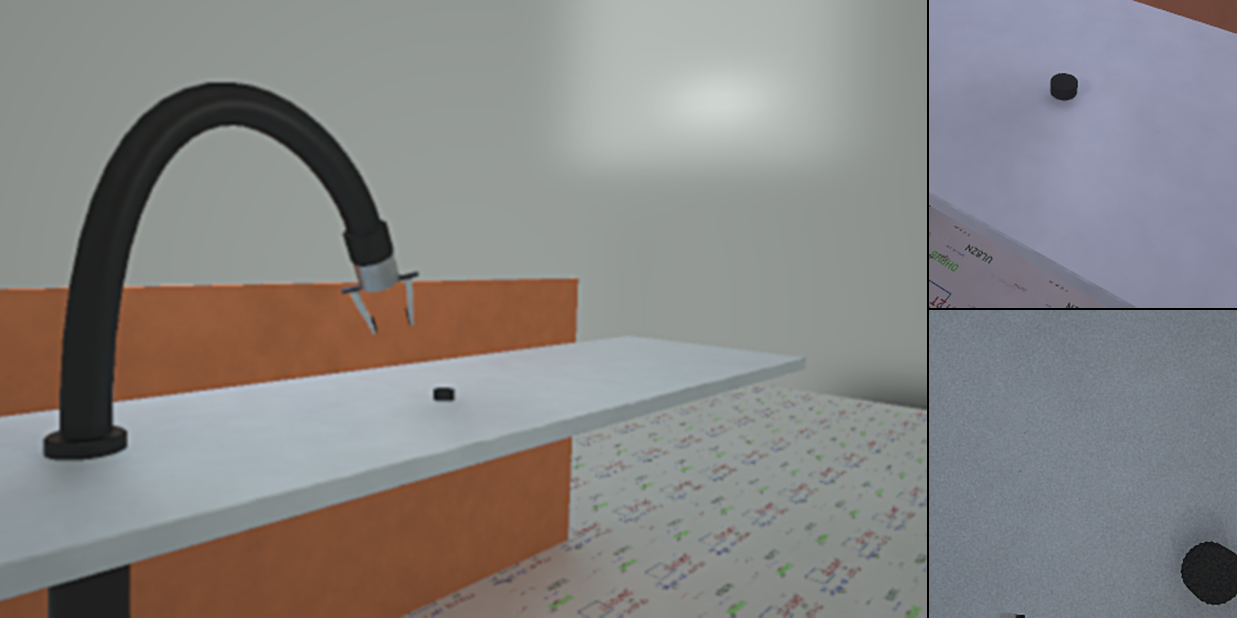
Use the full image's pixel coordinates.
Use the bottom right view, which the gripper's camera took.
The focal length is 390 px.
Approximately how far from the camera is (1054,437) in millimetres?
228

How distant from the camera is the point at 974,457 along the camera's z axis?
223 mm

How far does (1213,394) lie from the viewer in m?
0.239

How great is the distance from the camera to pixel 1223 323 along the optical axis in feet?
0.775

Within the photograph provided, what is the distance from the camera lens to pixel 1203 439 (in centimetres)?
24.1

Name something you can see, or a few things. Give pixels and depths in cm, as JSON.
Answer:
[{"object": "cap", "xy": [1213, 573], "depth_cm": 23.1}]

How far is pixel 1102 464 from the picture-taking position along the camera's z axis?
23.3 centimetres

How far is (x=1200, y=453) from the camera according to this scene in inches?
9.51
